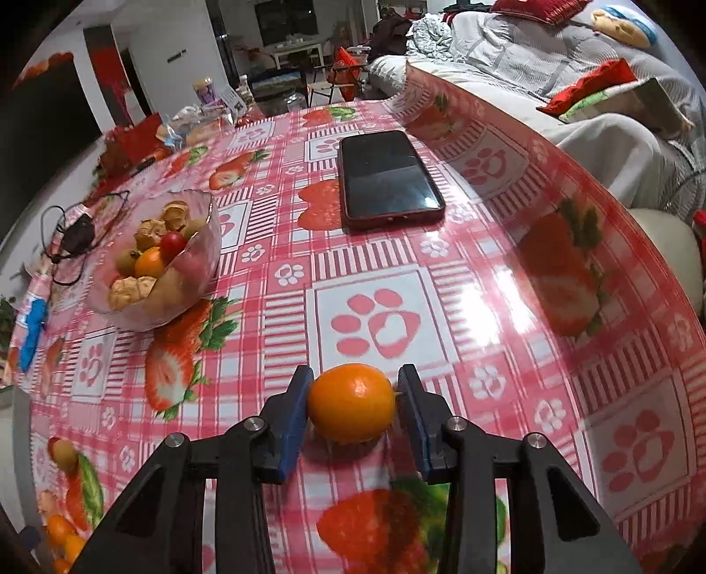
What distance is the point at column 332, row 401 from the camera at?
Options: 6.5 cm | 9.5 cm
9.5 cm
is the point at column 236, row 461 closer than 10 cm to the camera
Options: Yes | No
Yes
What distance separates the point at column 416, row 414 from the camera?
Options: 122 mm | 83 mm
83 mm
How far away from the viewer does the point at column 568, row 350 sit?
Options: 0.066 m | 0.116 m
0.116 m
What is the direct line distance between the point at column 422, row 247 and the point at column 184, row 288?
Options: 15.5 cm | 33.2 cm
15.5 cm
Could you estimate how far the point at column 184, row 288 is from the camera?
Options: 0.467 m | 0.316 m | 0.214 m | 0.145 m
0.145 m
